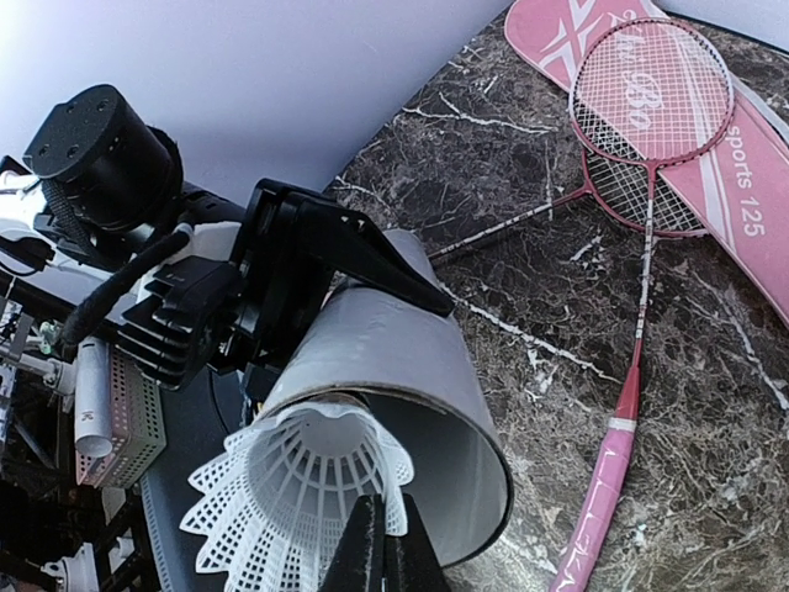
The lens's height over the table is thirty-seven centimetres.
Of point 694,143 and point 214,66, point 214,66 is higher.
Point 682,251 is zero centimetres above the table.
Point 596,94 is two centimetres above the table.
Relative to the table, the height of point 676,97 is two centimetres.
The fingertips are twenty-eight centimetres off the table.
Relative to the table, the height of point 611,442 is two centimetres.
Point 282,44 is twenty-one centimetres above the table.
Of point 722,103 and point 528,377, point 528,377 is lower.
